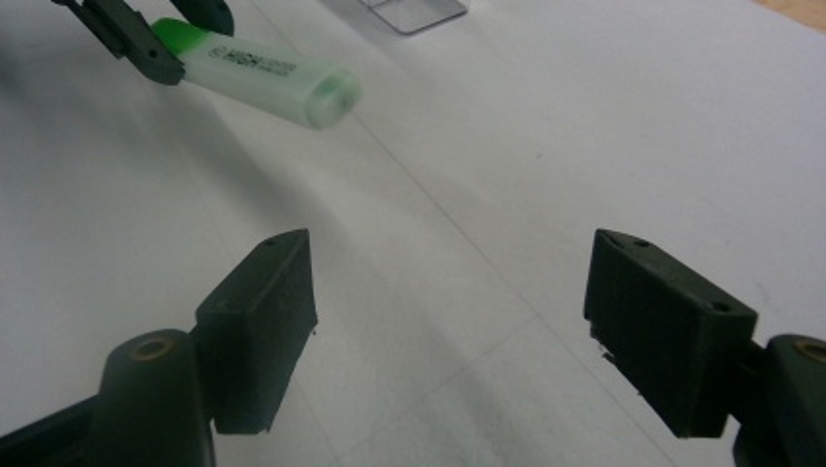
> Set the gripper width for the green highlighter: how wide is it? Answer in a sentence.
A gripper closing on the green highlighter needs an opening of about 2.2 centimetres.
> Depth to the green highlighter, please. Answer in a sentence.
The distance from the camera to the green highlighter comes out to 14.6 centimetres.
